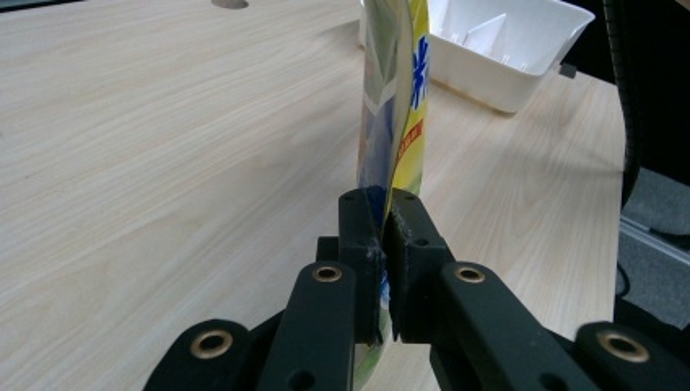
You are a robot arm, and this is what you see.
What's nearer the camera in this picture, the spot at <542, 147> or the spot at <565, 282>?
the spot at <565, 282>

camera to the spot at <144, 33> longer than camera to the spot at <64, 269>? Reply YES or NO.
YES

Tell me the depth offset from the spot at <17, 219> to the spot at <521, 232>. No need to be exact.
58 millimeters

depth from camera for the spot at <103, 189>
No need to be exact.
223 millimeters

